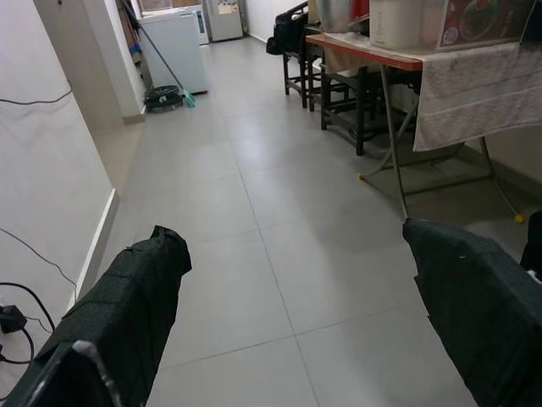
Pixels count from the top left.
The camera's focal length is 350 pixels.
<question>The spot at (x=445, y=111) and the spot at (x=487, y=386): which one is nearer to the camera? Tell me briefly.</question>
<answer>The spot at (x=487, y=386), by the look of it.</answer>
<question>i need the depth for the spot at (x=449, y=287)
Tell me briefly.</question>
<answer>8.0 cm, roughly.</answer>
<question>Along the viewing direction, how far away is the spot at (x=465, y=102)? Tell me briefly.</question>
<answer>Close to 89.4 cm.</answer>
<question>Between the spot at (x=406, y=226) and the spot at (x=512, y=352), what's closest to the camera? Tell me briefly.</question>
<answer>The spot at (x=512, y=352) is closest.</answer>
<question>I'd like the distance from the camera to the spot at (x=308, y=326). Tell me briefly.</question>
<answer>Maybe 109.2 cm.</answer>
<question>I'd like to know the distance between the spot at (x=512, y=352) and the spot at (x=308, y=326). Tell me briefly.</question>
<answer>I'd say 109.0 cm.</answer>
